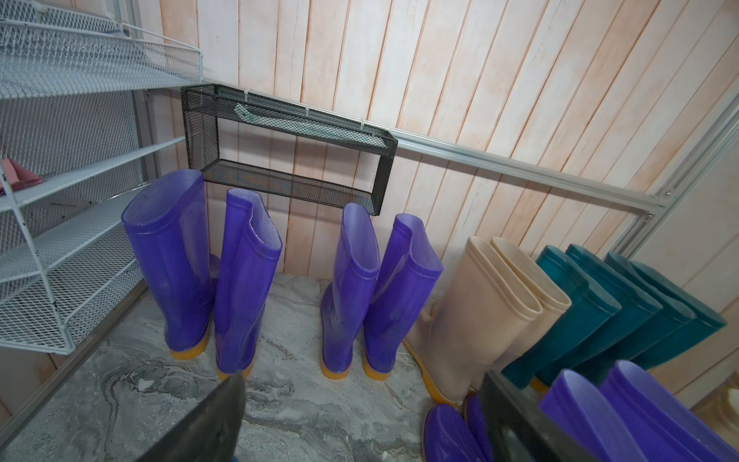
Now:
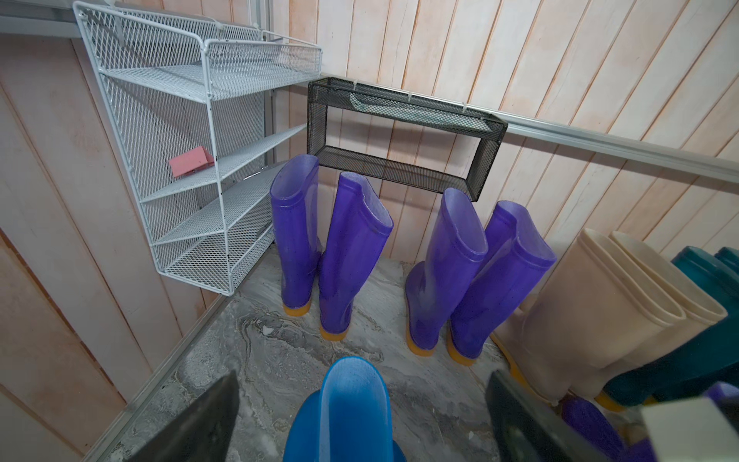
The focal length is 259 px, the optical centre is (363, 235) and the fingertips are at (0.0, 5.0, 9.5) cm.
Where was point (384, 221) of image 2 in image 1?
[271, 244]
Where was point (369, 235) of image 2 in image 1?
[256, 260]
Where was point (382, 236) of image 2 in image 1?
[270, 260]
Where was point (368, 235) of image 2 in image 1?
[255, 260]
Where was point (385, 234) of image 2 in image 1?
[273, 258]
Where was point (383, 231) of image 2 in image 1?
[270, 255]
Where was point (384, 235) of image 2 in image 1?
[272, 259]
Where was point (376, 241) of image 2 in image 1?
[264, 266]
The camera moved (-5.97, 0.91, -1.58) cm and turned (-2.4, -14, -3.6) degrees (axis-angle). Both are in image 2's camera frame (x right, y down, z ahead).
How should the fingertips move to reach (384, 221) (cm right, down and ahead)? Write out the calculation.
Same point in image 1: (271, 244)
Lens distortion: small
With the camera's turn undone = (271, 244) rotated by (2.4, 14, 3.6) degrees = (338, 229)
Parallax in x = 338 − 384 = -46 px
Pixels from centre = 338 − 363 = -25 px
Depth = (focal length × move right − pixels from centre × move ahead) ÷ parallax = (259 × (-5.97) − (-25) × (-1.58)) ÷ (-46) = (-1546.23 − 39.5) ÷ (-46) = -1585.73 ÷ (-46) = 34.5 cm
Right of the camera = (x − centre x) × depth ÷ focal length = (384 − 363) × 34.5 ÷ 259 = 2.8 cm
Down from the camera = (y − centre y) × depth ÷ focal length = (221 − 235) × 34.5 ÷ 259 = -1.9 cm
Offset = (right, down, depth) − fingertips = (2.8, -1.9, 34.5) − (0.0, 5.0, 9.5) = (2.8, -6.9, 25.0) cm
If I closed now, would that point be between the fingertips? no
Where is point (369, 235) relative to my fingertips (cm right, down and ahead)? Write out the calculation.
Same point in image 1: (256, 260)
Lens distortion: small
With the camera's turn undone = (256, 260) rotated by (2.4, 14, 3.6) degrees = (324, 243)
Parallax in x = 324 − 369 = -45 px
Pixels from centre = 324 − 363 = -39 px
Depth = (focal length × move right − pixels from centre × move ahead) ÷ parallax = (259 × (-5.97) − (-39) × (-1.58)) ÷ (-45) = (-1546.23 − 61.62) ÷ (-45) = -1607.85 ÷ (-45) = 35.7 cm
Right of the camera = (x − centre x) × depth ÷ focal length = (369 − 363) × 35.7 ÷ 259 = 0.8 cm
Down from the camera = (y − centre y) × depth ÷ focal length = (235 − 235) × 35.7 ÷ 259 = 0.0 cm
Offset = (right, down, depth) − fingertips = (0.8, 0.0, 35.7) − (0.0, 5.0, 9.5) = (0.8, -5.0, 26.2) cm
If I closed now, would that point be between the fingertips? no
